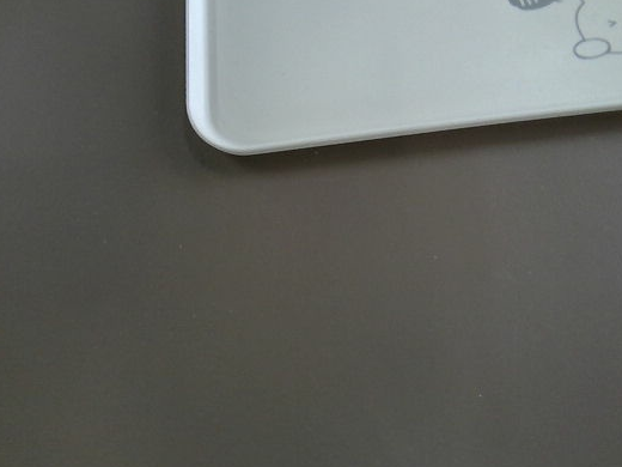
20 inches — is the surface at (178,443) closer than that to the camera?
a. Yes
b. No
a. Yes
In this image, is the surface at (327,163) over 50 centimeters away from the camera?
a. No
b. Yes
a. No
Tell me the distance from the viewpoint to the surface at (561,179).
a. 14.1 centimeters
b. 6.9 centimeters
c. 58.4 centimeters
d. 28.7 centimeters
d. 28.7 centimeters
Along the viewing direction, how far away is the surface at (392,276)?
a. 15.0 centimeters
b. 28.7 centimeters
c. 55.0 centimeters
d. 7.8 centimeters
b. 28.7 centimeters
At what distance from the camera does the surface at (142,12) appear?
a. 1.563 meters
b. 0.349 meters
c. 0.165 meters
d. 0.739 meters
b. 0.349 meters
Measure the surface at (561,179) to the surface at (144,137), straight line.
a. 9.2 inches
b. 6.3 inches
a. 9.2 inches
